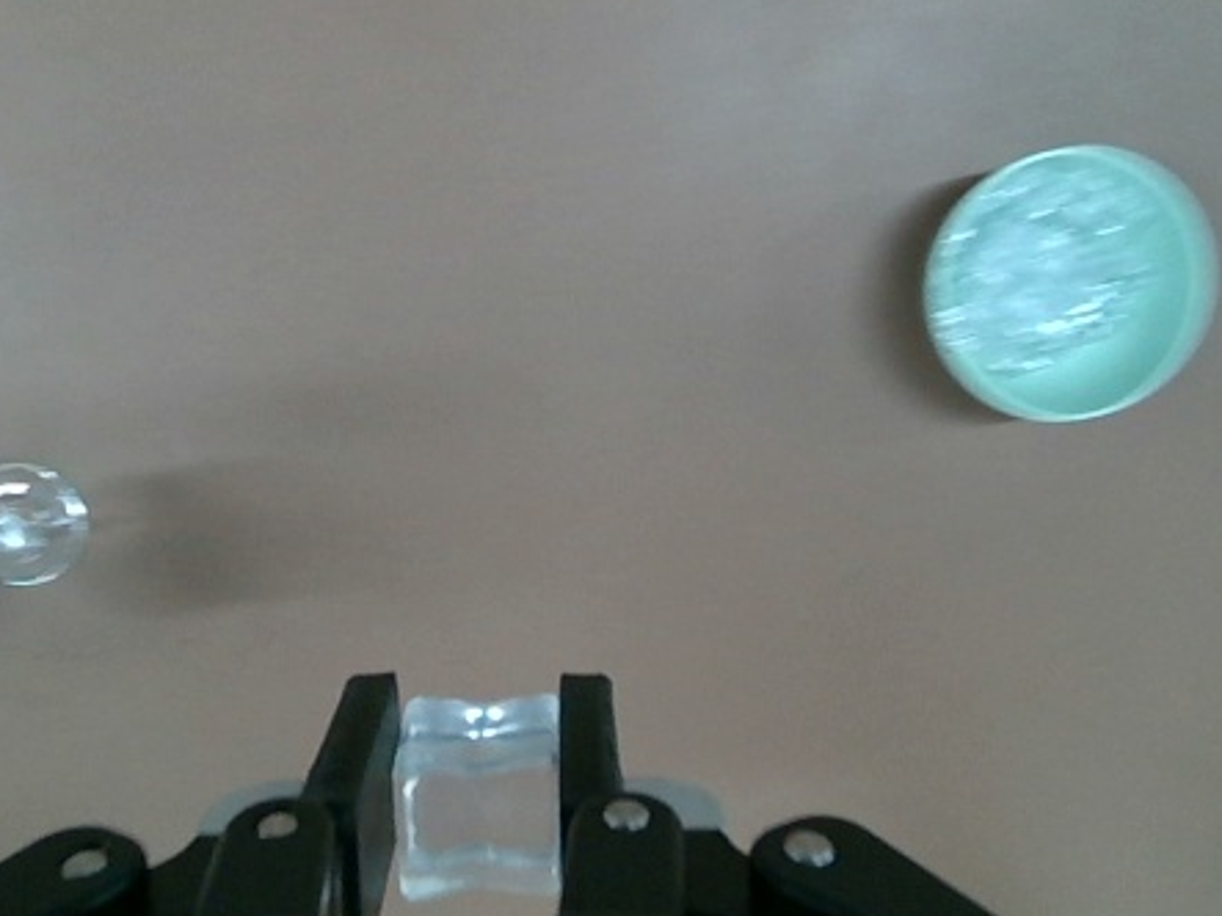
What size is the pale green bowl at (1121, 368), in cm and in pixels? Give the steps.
True size ≈ 14.2 cm
Opposite edges: (925, 284), (1215, 284)
Size in pixels = 1215 − 925 = 290 px
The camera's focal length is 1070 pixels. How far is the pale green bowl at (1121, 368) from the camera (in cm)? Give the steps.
Distance from the camera = focal length × true size / size in pixels = 1070 × 14.2 / 290 = 52.4 cm
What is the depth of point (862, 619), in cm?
59.9
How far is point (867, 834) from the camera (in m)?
0.112
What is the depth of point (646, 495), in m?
0.591
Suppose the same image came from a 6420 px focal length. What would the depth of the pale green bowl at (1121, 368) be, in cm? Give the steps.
Distance from the camera = focal length × true size / size in pixels = 6420 × 14.2 / 290 = 314.4 cm
